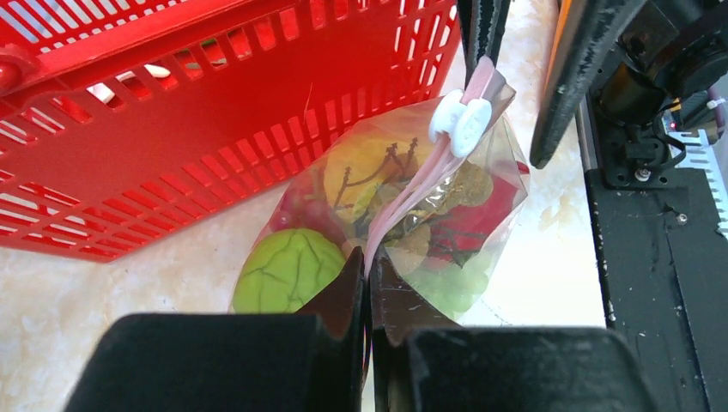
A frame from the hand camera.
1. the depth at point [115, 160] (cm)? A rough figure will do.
24
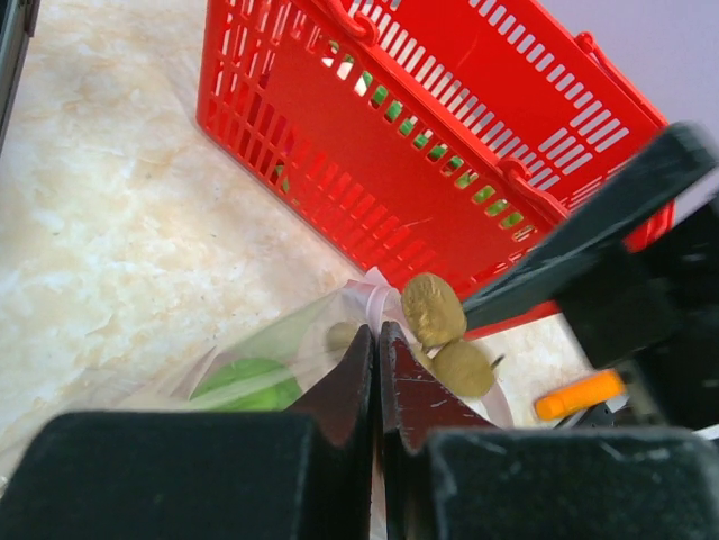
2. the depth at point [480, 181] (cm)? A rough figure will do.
37
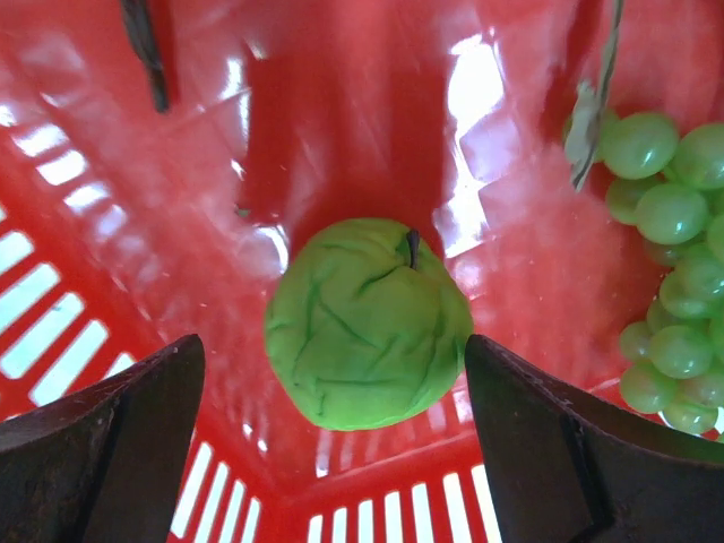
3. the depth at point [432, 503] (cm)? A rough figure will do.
23
